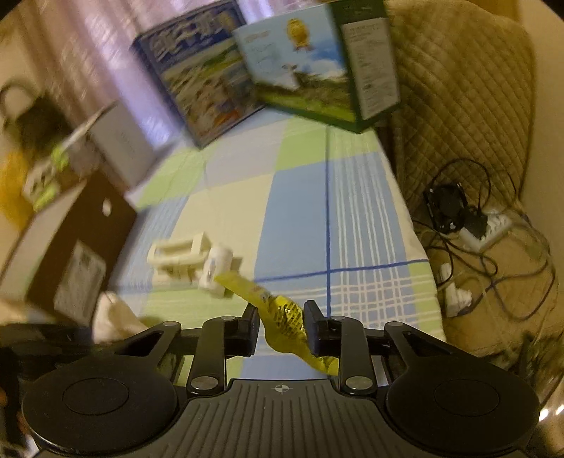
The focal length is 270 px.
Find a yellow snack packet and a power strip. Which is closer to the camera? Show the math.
Yellow snack packet: at (281, 315), depth ≈ 13.2 cm
Power strip: at (500, 223), depth ≈ 48.8 cm
Depths: 13.2 < 48.8
Closer to the camera: yellow snack packet
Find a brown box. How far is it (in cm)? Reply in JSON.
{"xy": [61, 263], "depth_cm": 26.5}
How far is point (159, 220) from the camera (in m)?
0.397
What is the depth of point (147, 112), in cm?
139.2
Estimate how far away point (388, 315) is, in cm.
19.7
